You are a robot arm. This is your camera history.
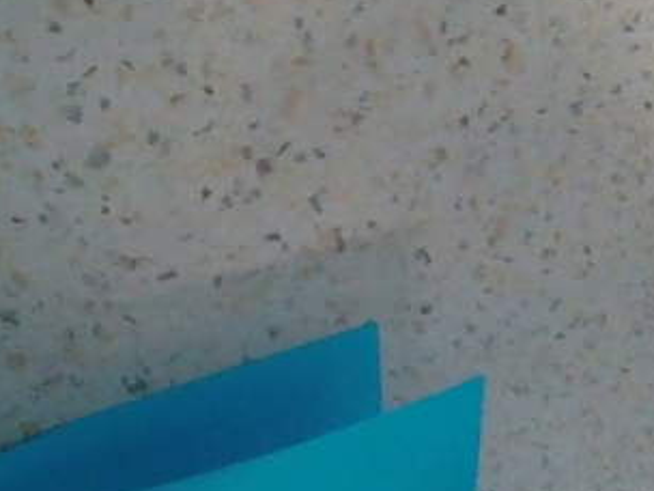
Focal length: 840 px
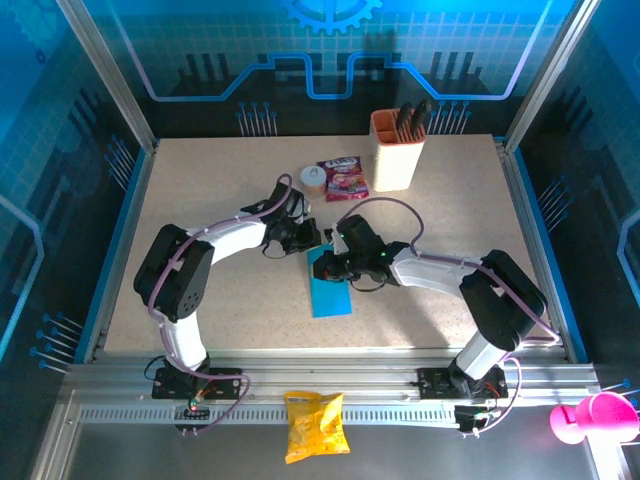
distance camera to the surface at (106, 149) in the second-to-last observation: 119 millimetres
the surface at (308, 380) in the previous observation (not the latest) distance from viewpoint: 149 millimetres
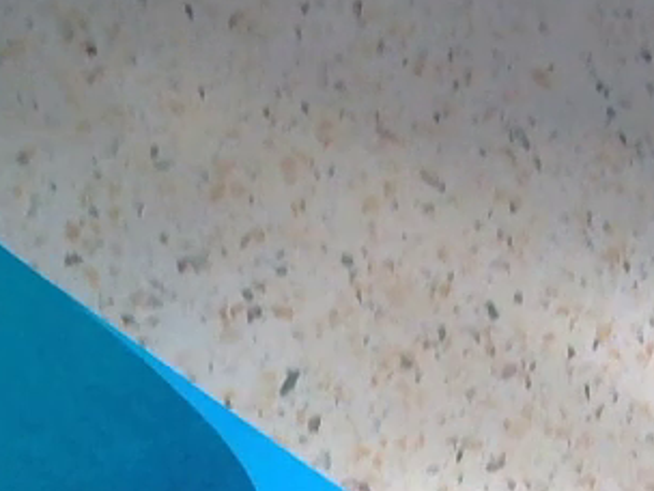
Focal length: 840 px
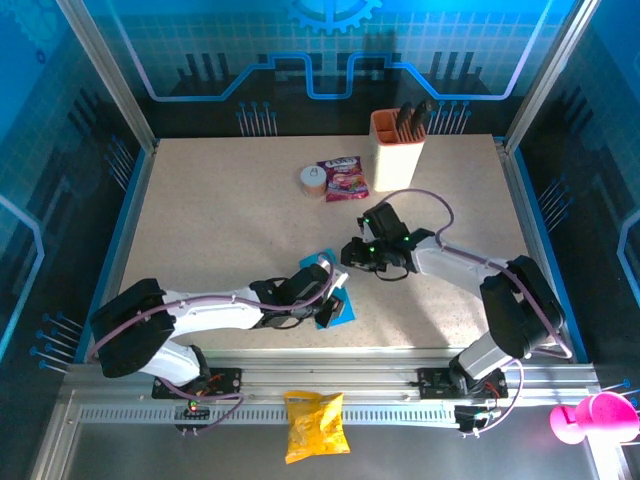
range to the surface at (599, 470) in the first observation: 217 millimetres
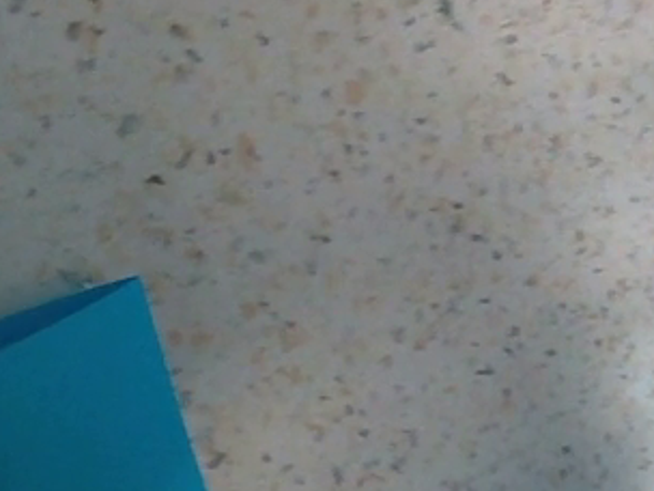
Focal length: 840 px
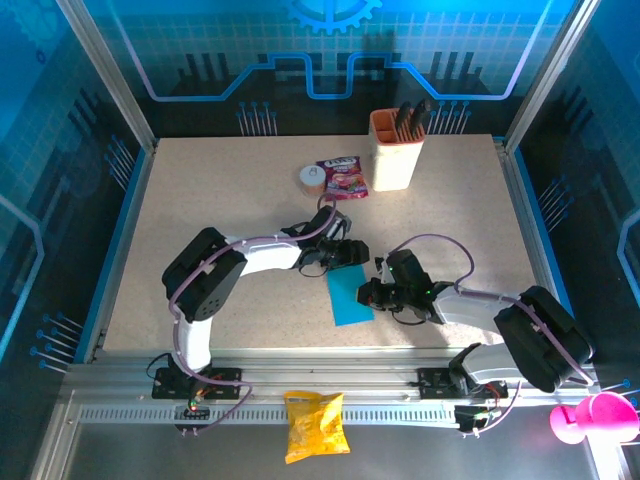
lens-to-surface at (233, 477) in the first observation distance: 143 millimetres
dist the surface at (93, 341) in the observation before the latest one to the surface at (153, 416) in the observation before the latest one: 14 millimetres
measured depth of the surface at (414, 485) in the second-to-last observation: 154 millimetres
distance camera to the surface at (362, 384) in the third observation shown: 162 millimetres
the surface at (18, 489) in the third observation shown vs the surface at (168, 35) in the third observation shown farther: the surface at (168, 35) in the third observation shown
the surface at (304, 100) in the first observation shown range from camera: 141 millimetres
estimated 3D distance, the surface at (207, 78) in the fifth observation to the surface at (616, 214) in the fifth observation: 114 millimetres
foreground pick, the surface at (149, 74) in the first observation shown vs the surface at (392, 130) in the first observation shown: the surface at (149, 74) in the first observation shown
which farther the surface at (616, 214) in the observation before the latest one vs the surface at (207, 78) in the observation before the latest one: the surface at (616, 214) in the observation before the latest one
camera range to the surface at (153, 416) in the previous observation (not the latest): 108 millimetres
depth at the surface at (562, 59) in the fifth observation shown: 179 millimetres
